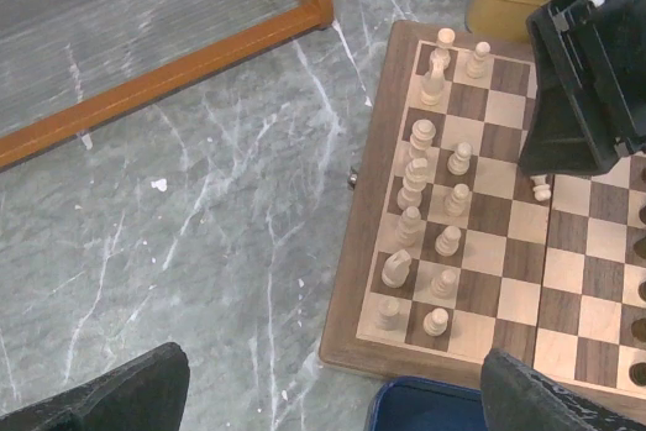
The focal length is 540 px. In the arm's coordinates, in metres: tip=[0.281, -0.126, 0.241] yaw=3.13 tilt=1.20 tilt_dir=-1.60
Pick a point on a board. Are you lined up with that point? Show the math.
Board: pixel (546, 304)
Where the gripper would land if lowered vertically: (327, 421)
Offset right in the picture ≈ 0.151 m
Offset up in the picture ≈ 0.080 m
Picture right, in the arm's axes = (cos(yaw), sin(yaw)) = (cos(3.13), sin(3.13)) = (-1.000, 0.012)
Picture up, in the arm's axes = (-sin(yaw), cos(yaw)) = (-0.012, -1.000)
Move = offset right × picture right + offset up × picture up = 0.151 × (-1.000, 0.012) + 0.080 × (-0.012, -1.000) = (-0.152, -0.078) m
Target = tip + move = (0.281, -0.126) + (-0.152, -0.078) = (0.129, -0.204) m
Distance to move = √((-0.152)² + (-0.078)²) = 0.171 m
Lined up (within 0.02 m)? 0.171 ≥ 0.02, so no
